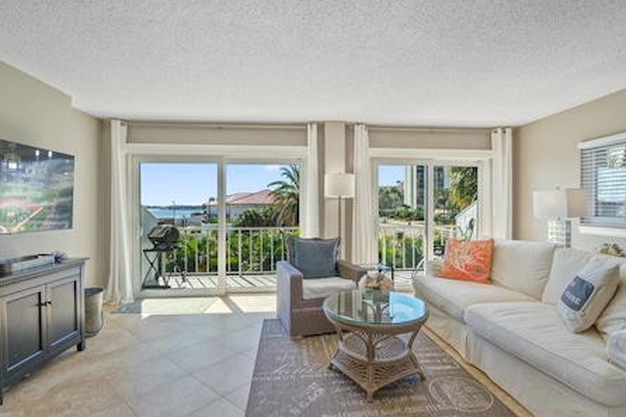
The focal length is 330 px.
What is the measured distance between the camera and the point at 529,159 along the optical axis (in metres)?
4.48

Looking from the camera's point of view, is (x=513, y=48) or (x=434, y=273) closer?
(x=513, y=48)

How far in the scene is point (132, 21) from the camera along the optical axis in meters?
2.12

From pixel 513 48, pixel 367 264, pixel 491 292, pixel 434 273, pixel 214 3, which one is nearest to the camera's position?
pixel 214 3

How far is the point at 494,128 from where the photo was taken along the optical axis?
4.69 metres

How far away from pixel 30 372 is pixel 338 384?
2167mm

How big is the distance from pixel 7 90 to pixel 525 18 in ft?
12.8

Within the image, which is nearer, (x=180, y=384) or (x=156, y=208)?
(x=180, y=384)

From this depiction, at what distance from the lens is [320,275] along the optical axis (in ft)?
11.6

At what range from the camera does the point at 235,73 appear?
9.45ft

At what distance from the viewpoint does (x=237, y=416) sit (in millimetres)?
1969

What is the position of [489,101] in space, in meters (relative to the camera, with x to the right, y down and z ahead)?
(1.92, -1.15, 3.54)

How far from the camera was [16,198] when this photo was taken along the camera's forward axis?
2702 mm

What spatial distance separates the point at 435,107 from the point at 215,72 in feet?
7.89

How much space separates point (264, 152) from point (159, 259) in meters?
2.11

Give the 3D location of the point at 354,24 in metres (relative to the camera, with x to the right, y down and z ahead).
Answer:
(0.27, -1.15, 2.08)

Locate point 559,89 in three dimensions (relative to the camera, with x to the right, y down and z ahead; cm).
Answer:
(241, -116, 317)

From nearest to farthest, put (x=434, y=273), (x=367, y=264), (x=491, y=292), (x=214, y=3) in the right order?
(x=214, y=3)
(x=491, y=292)
(x=434, y=273)
(x=367, y=264)

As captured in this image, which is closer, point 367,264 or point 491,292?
point 491,292

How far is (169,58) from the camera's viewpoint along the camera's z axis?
262 cm

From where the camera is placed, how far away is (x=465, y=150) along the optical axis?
466cm

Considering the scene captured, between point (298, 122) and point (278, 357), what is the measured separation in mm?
2916

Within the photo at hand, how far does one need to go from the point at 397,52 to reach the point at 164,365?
298 cm
